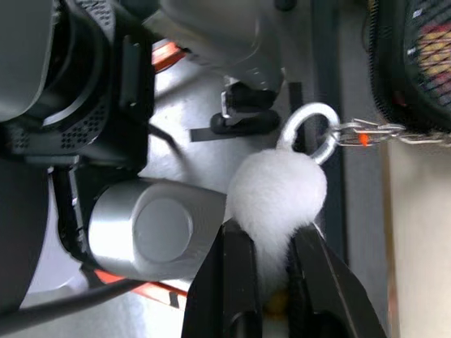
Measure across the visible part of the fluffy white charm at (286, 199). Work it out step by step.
Real size: about 2.6 cm
Opposite edges: (233, 175), (318, 214)
Size in pixels = sqrt((318 - 233)^2 + (214 - 175)^2) = 94 px
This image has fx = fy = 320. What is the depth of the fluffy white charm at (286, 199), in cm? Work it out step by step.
Depth = focal length * real size / size in pixels = 320 * 2.6 / 94 = 8.9 cm
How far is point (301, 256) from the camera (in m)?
0.07
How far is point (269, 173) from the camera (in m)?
0.09
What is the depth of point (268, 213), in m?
0.08
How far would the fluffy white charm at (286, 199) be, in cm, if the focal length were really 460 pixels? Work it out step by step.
Depth = focal length * real size / size in pixels = 460 * 2.6 / 94 = 12.7 cm
